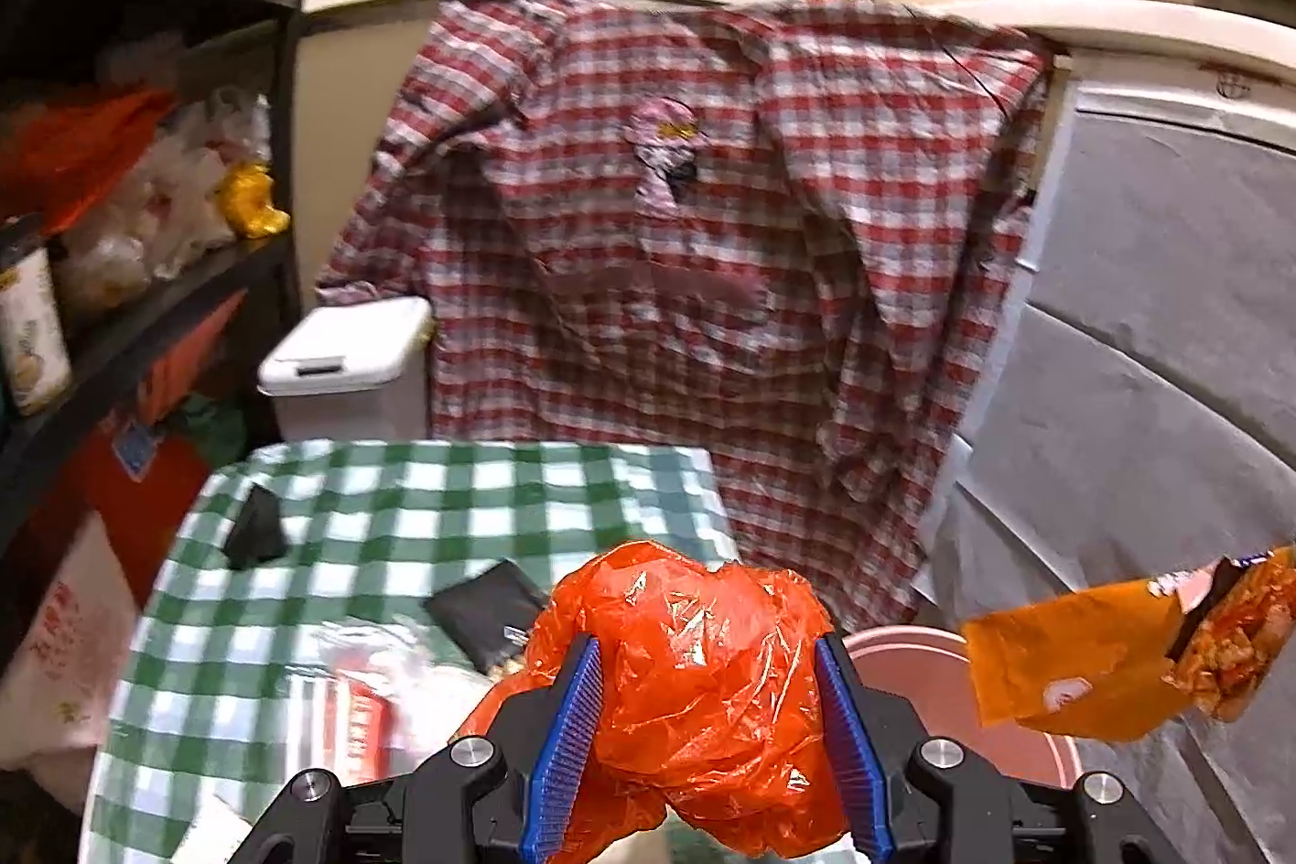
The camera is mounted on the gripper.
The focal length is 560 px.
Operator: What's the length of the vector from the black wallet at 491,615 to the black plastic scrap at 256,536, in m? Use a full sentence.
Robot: The actual distance between the black wallet at 491,615 and the black plastic scrap at 256,536 is close to 0.198 m.
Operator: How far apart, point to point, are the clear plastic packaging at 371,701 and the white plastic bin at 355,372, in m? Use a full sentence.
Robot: The direct distance between the clear plastic packaging at 371,701 and the white plastic bin at 355,372 works out to 0.424 m.
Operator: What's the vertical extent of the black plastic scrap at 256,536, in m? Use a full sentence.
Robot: The black plastic scrap at 256,536 rises 0.042 m from the table.
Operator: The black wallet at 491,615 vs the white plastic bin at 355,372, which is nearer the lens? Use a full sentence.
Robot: Of the black wallet at 491,615 and the white plastic bin at 355,372, the one in front from the camera's view is the black wallet.
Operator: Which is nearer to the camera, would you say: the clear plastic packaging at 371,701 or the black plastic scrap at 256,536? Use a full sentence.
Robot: Out of the clear plastic packaging at 371,701 and the black plastic scrap at 256,536, closest to the camera is the clear plastic packaging.
